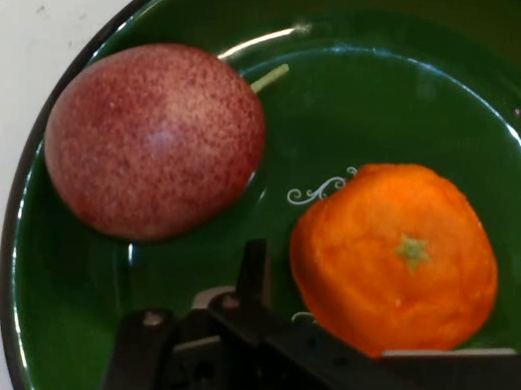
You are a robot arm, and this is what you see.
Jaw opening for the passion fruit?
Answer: 6.6 cm
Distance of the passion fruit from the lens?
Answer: 16.9 cm
